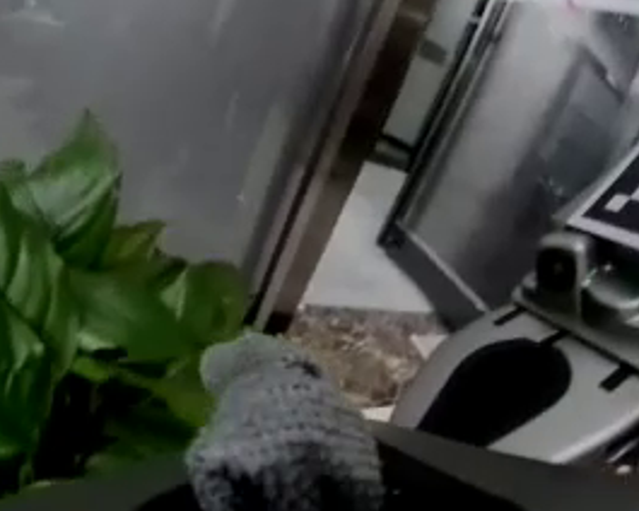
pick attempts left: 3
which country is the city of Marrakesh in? Marrakesh is in Morocco.
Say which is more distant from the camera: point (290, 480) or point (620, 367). point (620, 367)
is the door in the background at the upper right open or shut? open
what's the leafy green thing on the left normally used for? decorating a space
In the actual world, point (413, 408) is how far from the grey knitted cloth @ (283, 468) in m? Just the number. 0.084
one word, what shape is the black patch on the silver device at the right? oval
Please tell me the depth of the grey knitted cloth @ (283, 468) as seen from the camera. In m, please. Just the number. 0.064
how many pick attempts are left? 3 attempts
